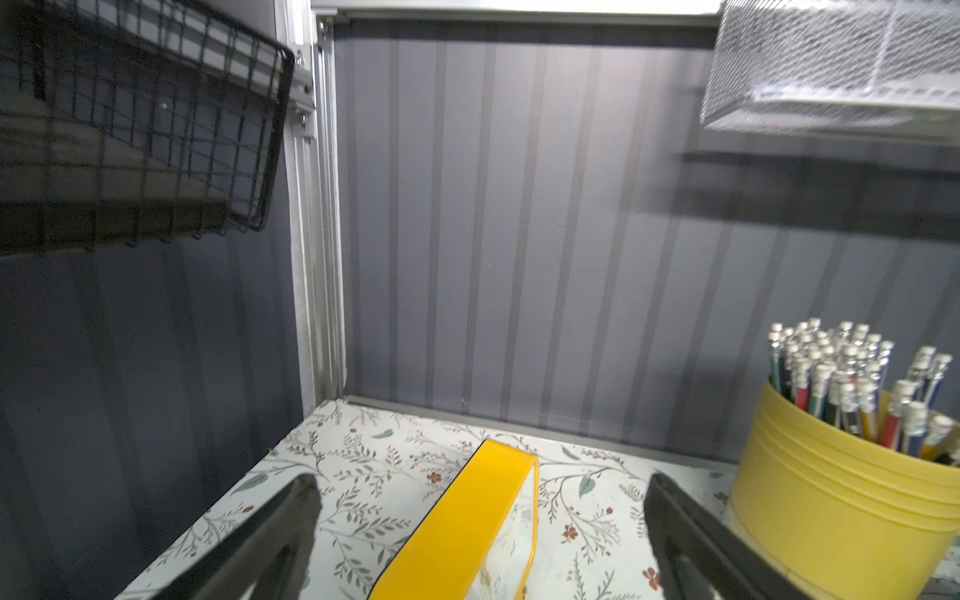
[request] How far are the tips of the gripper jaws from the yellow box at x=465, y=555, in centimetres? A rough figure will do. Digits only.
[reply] 12
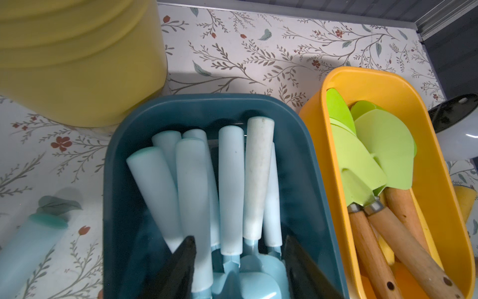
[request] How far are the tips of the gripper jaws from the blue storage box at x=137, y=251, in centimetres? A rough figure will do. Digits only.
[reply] 8
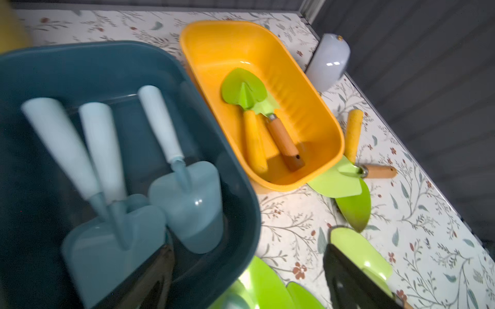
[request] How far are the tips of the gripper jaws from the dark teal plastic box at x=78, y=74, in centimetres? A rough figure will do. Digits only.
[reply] 23
